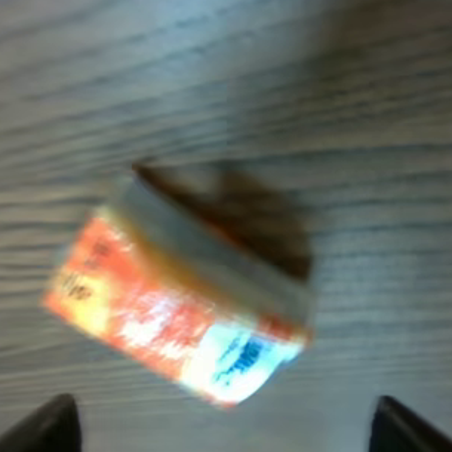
### I'd like the real length of the packet, please.
Best guess, 7.2 centimeters.

### How wide must the gripper open to fit around the packet?
Something like 4.8 centimeters.

